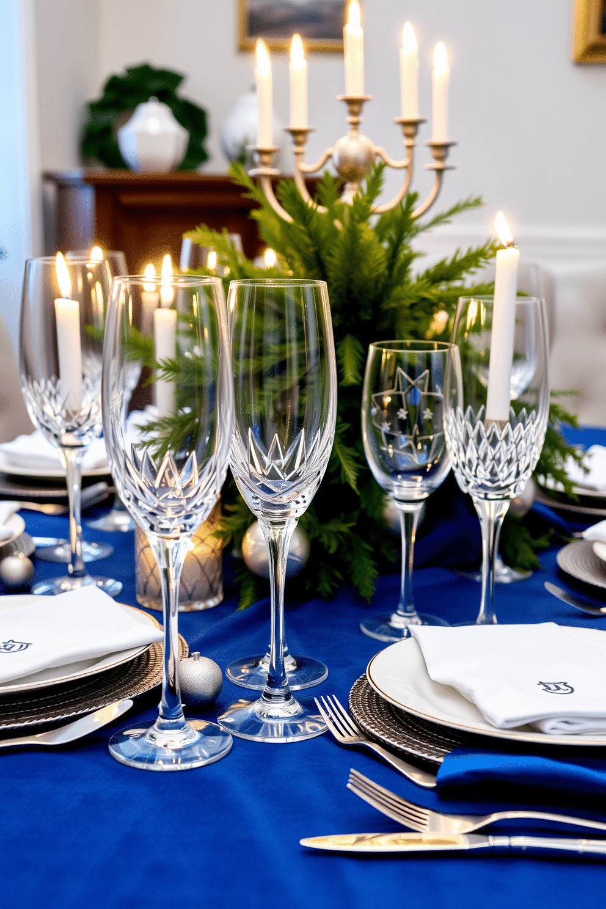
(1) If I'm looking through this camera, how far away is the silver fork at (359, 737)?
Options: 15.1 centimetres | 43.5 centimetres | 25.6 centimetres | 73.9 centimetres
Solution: 73.9 centimetres
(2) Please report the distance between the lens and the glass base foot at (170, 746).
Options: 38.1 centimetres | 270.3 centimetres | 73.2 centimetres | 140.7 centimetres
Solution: 73.2 centimetres
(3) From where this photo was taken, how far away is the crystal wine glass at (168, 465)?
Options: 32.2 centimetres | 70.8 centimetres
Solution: 70.8 centimetres
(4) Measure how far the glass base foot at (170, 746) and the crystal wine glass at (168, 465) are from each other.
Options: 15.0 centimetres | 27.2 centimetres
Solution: 15.0 centimetres
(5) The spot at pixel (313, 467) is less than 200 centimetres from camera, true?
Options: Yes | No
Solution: Yes
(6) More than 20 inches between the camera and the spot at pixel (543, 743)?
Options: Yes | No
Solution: Yes
